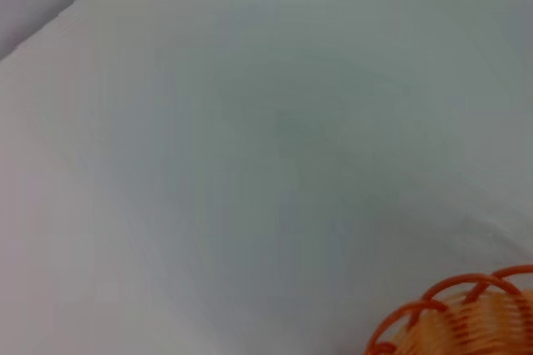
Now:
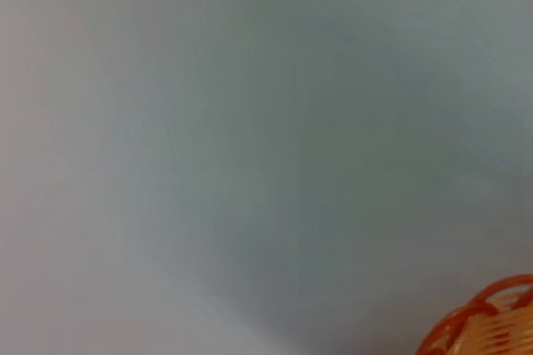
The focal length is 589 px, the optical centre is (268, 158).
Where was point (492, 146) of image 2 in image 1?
[471, 205]
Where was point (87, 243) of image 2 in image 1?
[119, 295]
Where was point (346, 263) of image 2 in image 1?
[347, 308]
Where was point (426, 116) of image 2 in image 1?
[412, 181]
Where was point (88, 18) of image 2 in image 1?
[124, 109]
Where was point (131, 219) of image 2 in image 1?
[157, 273]
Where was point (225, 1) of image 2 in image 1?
[238, 92]
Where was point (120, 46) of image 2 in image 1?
[150, 130]
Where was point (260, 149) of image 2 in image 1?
[269, 211]
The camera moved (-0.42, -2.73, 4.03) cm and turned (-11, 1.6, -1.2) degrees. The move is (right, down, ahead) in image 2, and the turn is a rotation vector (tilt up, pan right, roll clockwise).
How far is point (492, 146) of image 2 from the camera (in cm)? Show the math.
Same point in image 1: (471, 205)
Lens distortion: small
Corrected for the turn = (471, 205) rotated by (11, -1.6, 1.2) degrees = (453, 96)
Disparity in y = 96 - 146 = -50 px
Pixels from centre = 96 - 158 = -62 px
Depth = (focal length * move down - pixels from centre * move ahead) / disparity = (589 * (-2.73) - (-62) * 4.03) / (-50) = (-1607.97 - (-249.86)) / (-50) = -1358.11 / (-50) = 27.2 cm
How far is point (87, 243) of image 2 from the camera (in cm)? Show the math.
Same point in image 1: (119, 295)
Lens distortion: small
Corrected for the turn = (119, 295) rotated by (11, -1.6, 1.2) degrees = (104, 177)
Disparity in y = 177 - 243 = -66 px
Pixels from centre = 177 - 158 = 19 px
Depth = (focal length * move down - pixels from centre * move ahead) / disparity = (589 * (-2.73) - 19 * 4.03) / (-66) = (-1607.97 - 76.57) / (-66) = -1684.54 / (-66) = 25.5 cm
